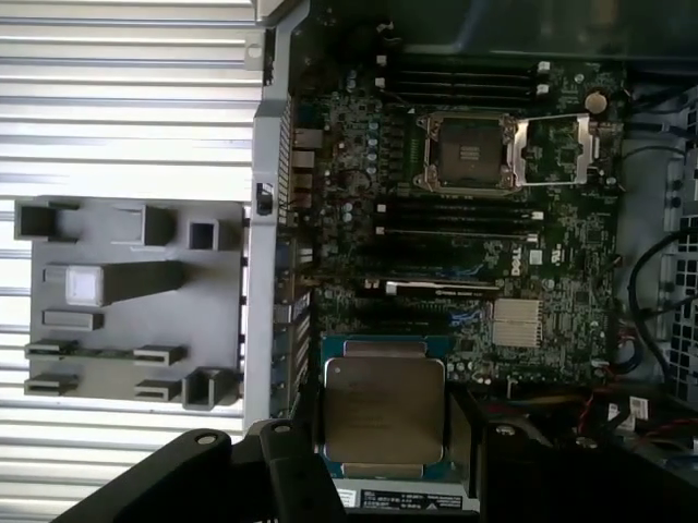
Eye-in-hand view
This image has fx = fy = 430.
(1) From the camera, how far is the surface at (651, 230)? Give it in cm.
Solution: Approx. 41.9 cm.
(2) Work out how far the surface at (365, 318) is from the camera's viewpoint. Give it in cm.
Solution: Approx. 41.4 cm.
(3) does the camera sit more than 28 cm from the surface at (346, 360)
(Y/N)
Solution: N.
(4) Distance of the surface at (39, 299) from the lens? Give it in cm.
Solution: Approx. 44.0 cm.
(5) Say which is nearer to the lens: the surface at (369, 404) or the surface at (149, 369).
Solution: The surface at (369, 404).
(6) need distance the surface at (149, 369) to the surface at (651, 230)
Give it in cm.
Solution: Approx. 52.1 cm.
(7) For this image, determine the depth of the surface at (153, 268). Give it in cm.
Solution: Approx. 38.7 cm.
(8) I'm wondering how far the surface at (369, 404) is from the surface at (153, 268). Give it in cm.
Solution: Approx. 30.0 cm.
